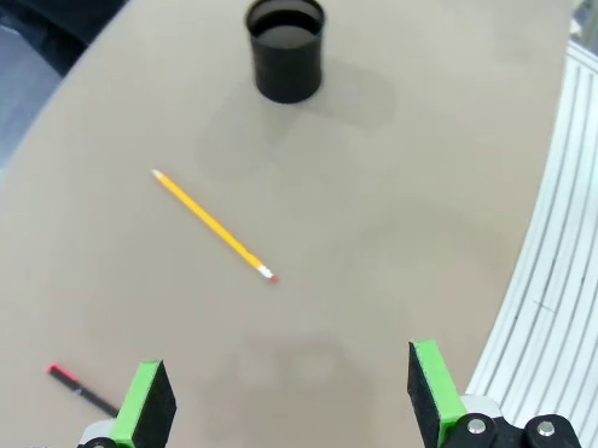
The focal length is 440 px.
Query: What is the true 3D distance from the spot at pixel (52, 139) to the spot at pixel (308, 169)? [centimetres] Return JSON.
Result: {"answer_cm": 32.8}
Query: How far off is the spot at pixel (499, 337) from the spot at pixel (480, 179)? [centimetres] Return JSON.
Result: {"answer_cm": 23.0}
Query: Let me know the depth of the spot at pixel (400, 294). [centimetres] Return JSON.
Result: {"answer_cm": 43.3}
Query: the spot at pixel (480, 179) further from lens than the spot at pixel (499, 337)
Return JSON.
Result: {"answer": false}
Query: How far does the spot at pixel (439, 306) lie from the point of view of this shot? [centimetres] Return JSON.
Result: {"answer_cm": 42.8}
